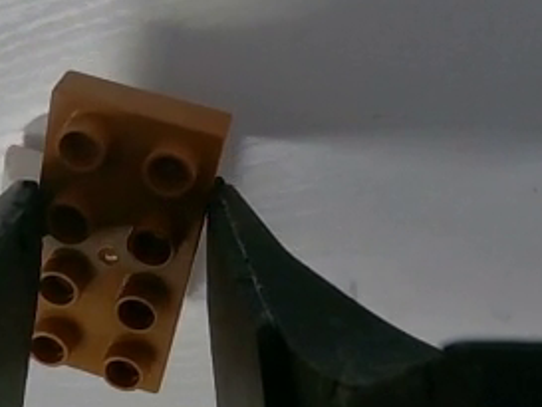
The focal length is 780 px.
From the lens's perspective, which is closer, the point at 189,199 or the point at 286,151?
the point at 189,199

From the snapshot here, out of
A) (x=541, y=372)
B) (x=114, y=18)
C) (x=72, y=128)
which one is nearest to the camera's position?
(x=541, y=372)

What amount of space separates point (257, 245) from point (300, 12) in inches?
2.16

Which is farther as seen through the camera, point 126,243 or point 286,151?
point 286,151

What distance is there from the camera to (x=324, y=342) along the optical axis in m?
0.08

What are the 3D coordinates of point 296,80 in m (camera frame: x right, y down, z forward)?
(0.005, -0.024, 0.154)

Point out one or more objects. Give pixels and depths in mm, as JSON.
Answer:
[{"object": "brown brick", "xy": [124, 247], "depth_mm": 144}]

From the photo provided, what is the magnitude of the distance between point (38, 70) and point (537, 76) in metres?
0.10

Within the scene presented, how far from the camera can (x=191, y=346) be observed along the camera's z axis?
7.77 inches

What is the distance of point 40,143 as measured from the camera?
0.561 ft

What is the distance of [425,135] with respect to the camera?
0.16 m

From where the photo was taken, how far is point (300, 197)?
6.63 inches

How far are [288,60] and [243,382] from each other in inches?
3.13

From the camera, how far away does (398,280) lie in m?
0.18

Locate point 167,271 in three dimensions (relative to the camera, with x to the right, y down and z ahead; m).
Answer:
(-0.019, 0.012, 0.145)

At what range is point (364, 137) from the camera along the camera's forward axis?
0.520 feet

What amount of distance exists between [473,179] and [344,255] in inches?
1.26

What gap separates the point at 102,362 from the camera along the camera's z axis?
0.510 feet
